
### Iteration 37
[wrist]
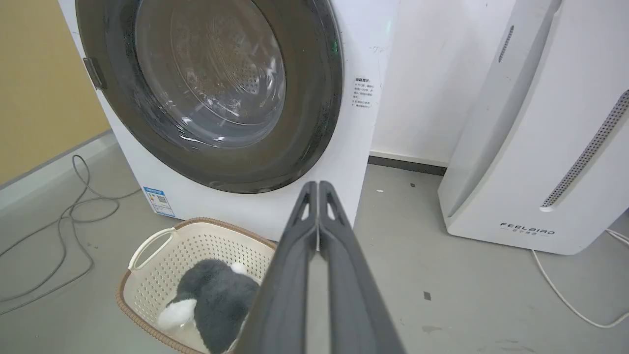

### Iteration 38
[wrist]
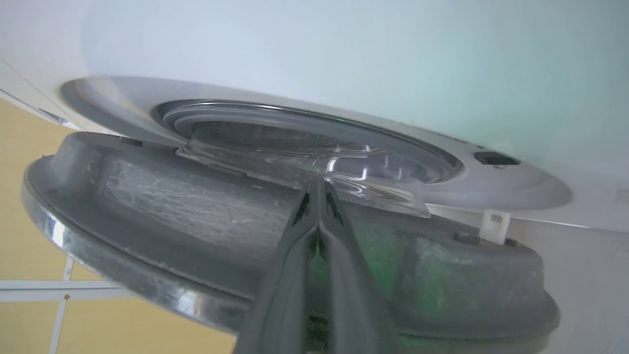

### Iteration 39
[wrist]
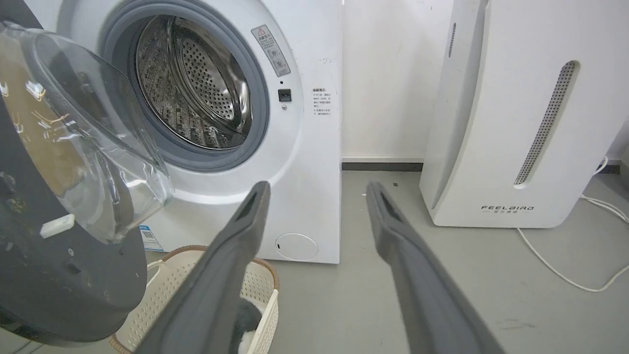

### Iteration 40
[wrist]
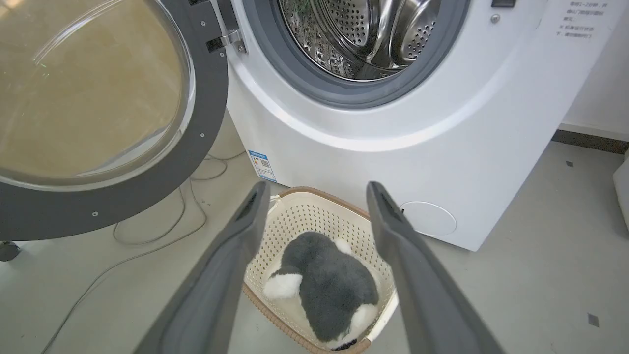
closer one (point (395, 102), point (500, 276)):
Point (395, 102)
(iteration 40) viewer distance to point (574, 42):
22.0 cm
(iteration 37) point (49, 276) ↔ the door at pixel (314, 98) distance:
82.7 cm
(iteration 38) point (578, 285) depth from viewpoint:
40.7 cm
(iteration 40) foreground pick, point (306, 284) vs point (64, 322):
Point (306, 284)
